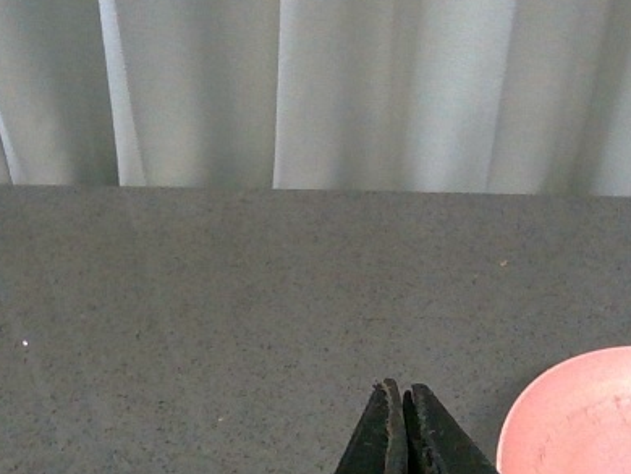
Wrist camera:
**What distance is point <491, 332> from the camera at?**
Depth: 454 mm.

**Does the gap between the lens and point <254, 123> exceed 300 mm? Write 1 for yes and 0 for no.**
1

**distance camera point <169, 379>**
Somewhere near 422 mm.

**From where this photo was taken, how far away is point <217, 400>?**
I'd say 403 mm.

**Quick one: point <393, 374> or point <516, 164>, which is farther out from the camera?**
Point <516, 164>, I'd say.

**Camera distance of point <384, 12>?**
560 mm or so.

**Let me check the distance from point <516, 164> to point <217, 400>.**
~378 mm

